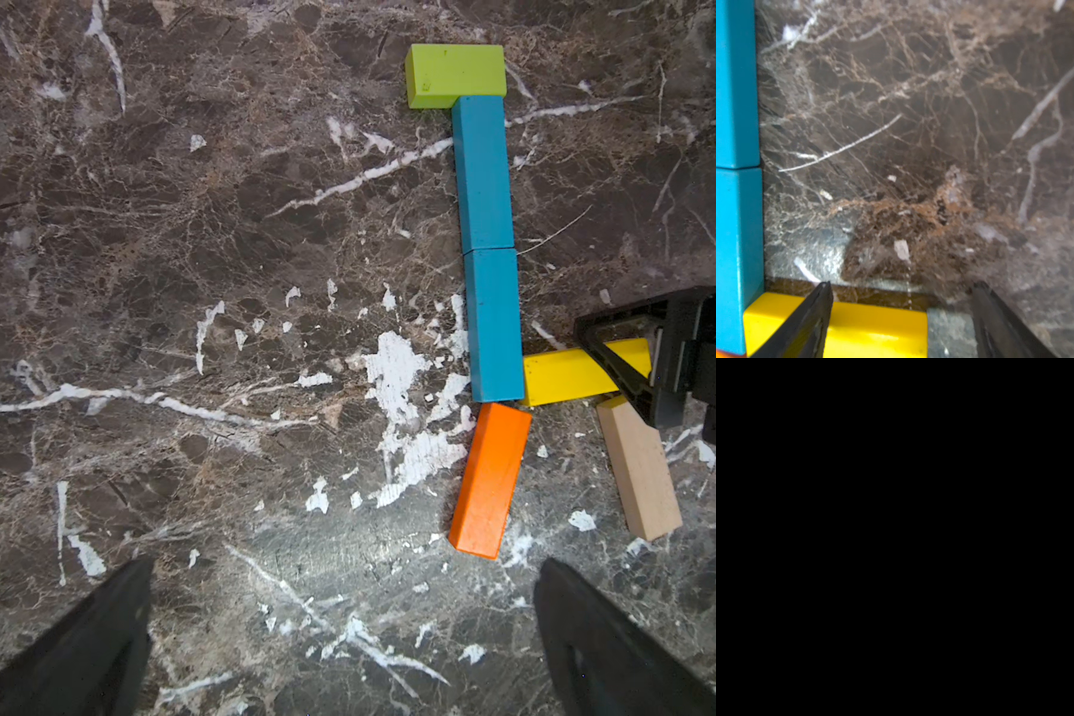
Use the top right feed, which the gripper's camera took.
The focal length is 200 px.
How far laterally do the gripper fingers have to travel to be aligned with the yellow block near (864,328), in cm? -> The left/right displacement of the yellow block near (864,328) relative to the tool tip is 1.6 cm to the left.
